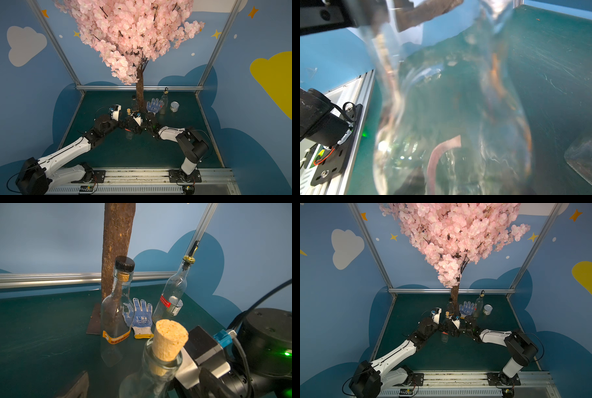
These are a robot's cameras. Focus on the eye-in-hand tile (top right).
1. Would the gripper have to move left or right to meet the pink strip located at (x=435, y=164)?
left
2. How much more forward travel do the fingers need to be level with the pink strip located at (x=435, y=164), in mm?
91
